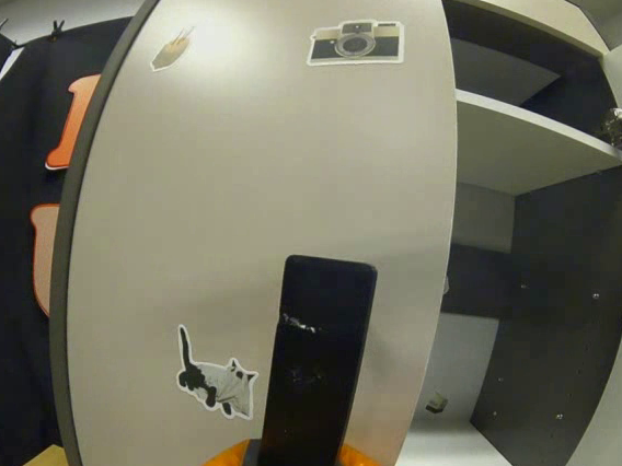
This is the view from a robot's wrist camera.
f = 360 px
Let me know the depth of the surface at (202, 313). Answer in cm.
13.8cm

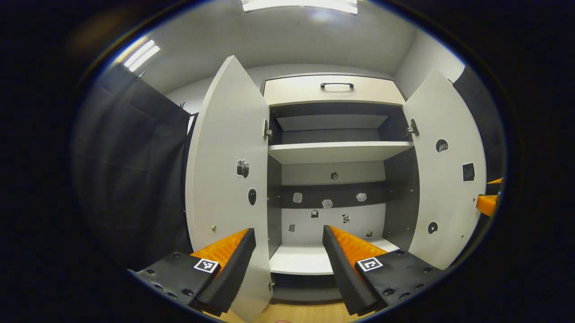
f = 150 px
Let me know the depth of the surface at (180, 207). Answer in cm.
66.9cm

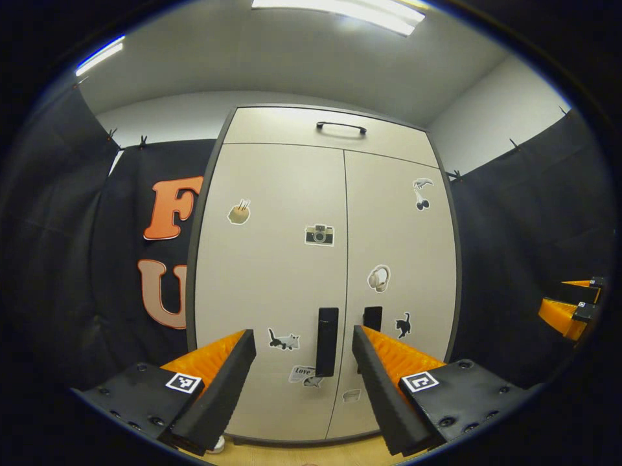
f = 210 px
Let me know the depth of the beige double-door shoe cabinet at pixel (277, 271). Answer in cm.
33.1cm

